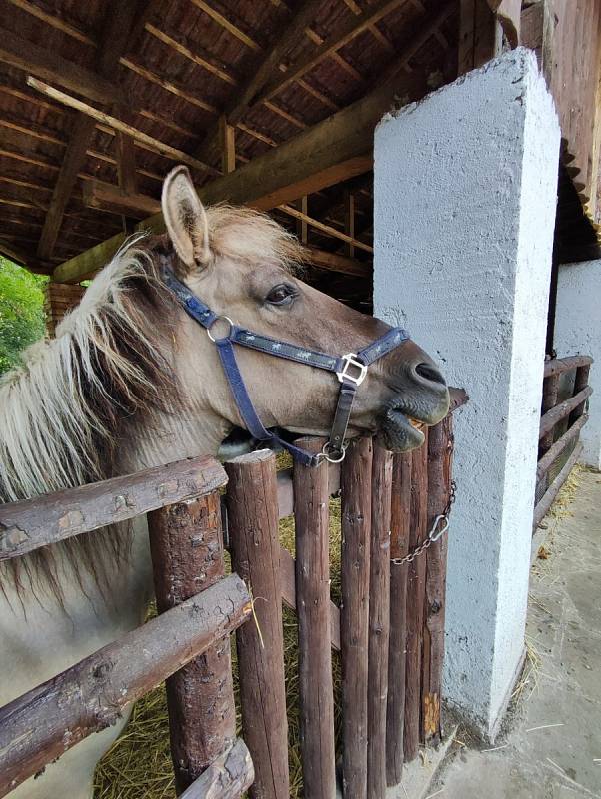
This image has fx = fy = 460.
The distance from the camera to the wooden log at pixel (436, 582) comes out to 1.6 meters.
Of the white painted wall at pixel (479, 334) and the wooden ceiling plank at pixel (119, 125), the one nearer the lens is the white painted wall.
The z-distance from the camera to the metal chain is 1.5 meters.
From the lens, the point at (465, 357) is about 1.5 meters away.
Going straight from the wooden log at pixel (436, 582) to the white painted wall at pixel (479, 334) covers 0.9 meters.
